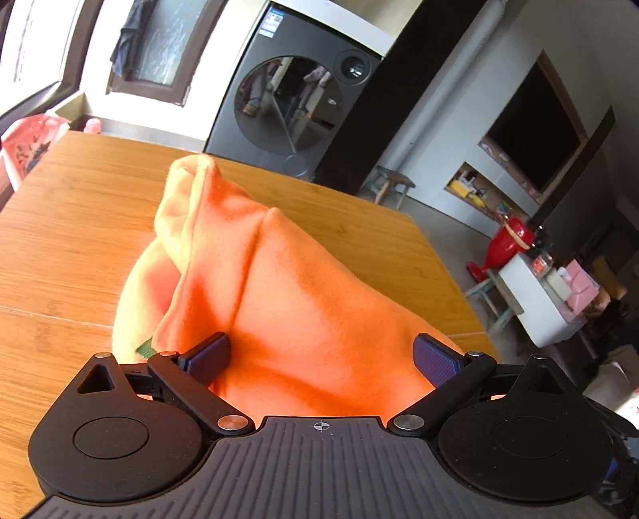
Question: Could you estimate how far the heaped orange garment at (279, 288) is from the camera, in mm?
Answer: The camera is 152 millimetres from the heaped orange garment at (279, 288).

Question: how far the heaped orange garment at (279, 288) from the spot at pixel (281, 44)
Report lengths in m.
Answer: Straight line: 1.383 metres.

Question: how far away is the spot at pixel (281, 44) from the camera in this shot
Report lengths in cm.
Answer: Roughly 109.0 centimetres from the viewpoint.

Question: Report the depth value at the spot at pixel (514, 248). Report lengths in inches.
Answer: Around 69.0 inches.

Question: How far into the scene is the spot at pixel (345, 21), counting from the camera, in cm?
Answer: It's 108.2 centimetres away.

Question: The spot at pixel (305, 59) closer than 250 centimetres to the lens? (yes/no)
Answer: yes

